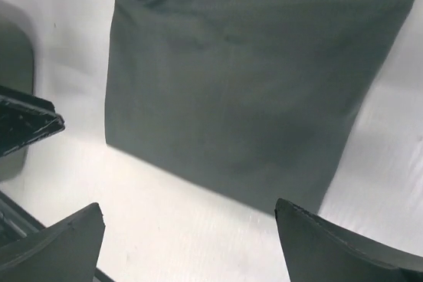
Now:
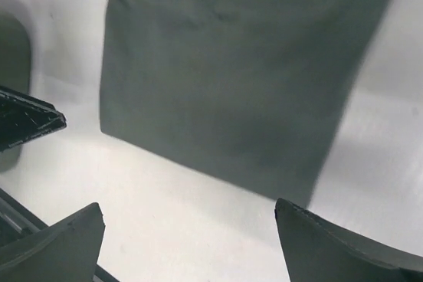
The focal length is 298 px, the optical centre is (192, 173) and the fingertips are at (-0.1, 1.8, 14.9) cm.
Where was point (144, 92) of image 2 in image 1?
[149, 106]
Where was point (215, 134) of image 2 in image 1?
[221, 149]
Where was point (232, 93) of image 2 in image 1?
[239, 111]
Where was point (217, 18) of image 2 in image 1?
[224, 39]
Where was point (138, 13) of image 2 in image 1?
[144, 30]
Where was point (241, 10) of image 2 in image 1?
[249, 32]
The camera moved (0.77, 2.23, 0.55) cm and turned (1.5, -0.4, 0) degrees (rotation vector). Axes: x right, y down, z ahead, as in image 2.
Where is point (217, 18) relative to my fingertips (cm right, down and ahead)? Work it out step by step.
In image 1: (224, 39)
Lens distortion: small
Without the rotation = (224, 39) rotated by (-1.5, 0.4, 0) degrees = (226, 48)
Disparity in y = 48 - 18 = 30 px
Pixels from centre = 48 - 173 = -125 px
Depth = (focal length * move down - pixels from centre * move ahead) / disparity = (298 * 2.23 - (-125) * 0.55) / 30 = (664.54 - (-68.75)) / 30 = 733.29 / 30 = 24.4 cm
Right of the camera = (x - centre x) * depth / focal length = (217 - 192) * 24.4 / 298 = 2.0 cm
Down from the camera = (y - centre y) * depth / focal length = (18 - 173) * 24.4 / 298 = -12.7 cm
Offset = (right, down, depth) - fingertips = (2.0, -12.7, 24.4) - (-0.1, 1.8, 14.9) = (2.1, -14.5, 9.5) cm
If I closed now, would that point be between the fingertips? no
